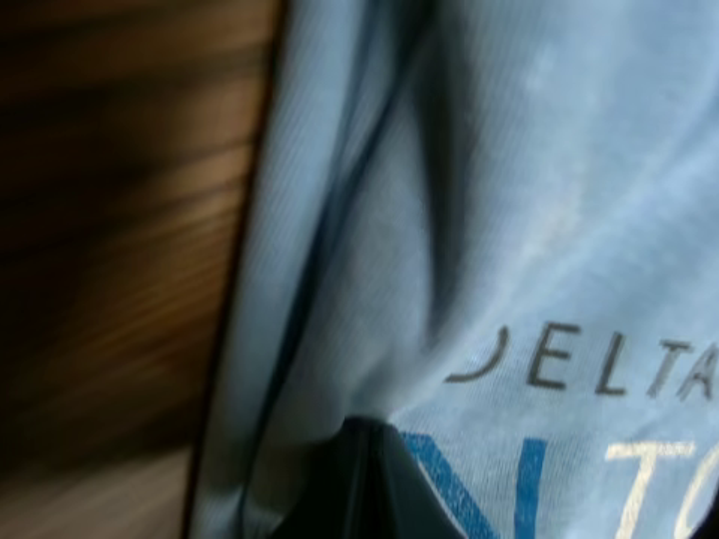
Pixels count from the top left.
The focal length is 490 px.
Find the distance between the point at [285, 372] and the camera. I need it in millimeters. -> Around 93 mm.
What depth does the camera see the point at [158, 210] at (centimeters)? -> Around 6.5 cm.
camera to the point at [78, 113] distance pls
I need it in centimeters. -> Around 5.6 cm.
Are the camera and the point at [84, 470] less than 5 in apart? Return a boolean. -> True
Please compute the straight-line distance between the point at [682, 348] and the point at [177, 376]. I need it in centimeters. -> Around 17.7 cm.
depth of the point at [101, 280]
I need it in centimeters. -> Around 6.5 cm.
